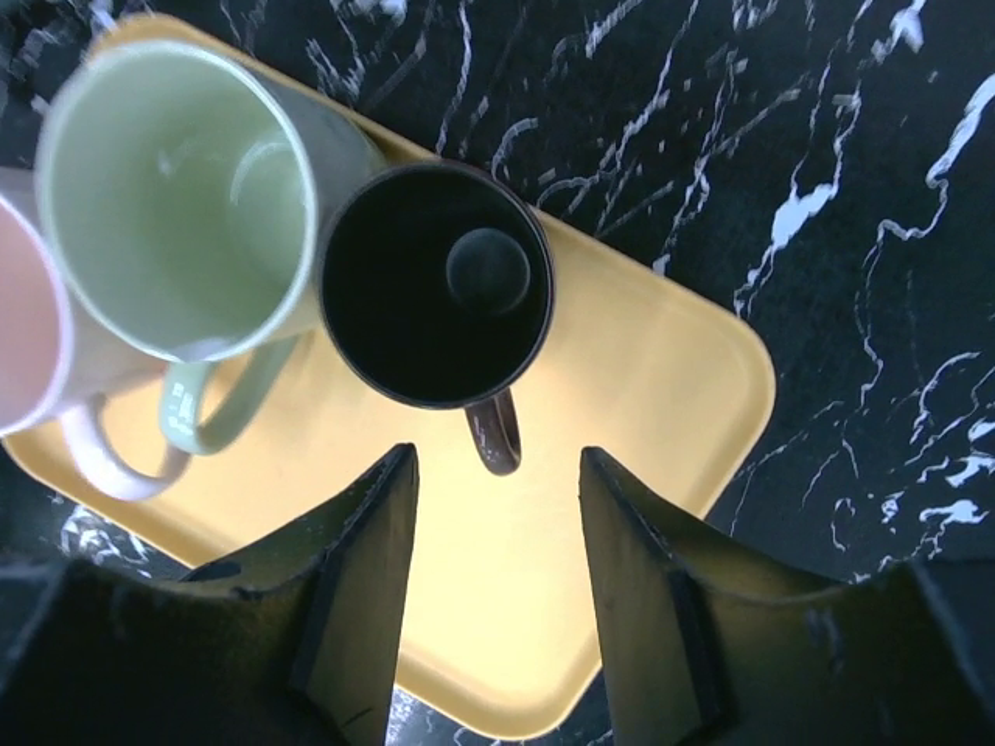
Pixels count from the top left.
Is this statement false or true: the pink mug located at x=64, y=364 is not to the left of the brown mug located at x=437, y=271? -> False.
If this photo were rotated 180 degrees, which side of the brown mug located at x=437, y=271 would the pink mug located at x=64, y=364 be on: right or left? -> Right.
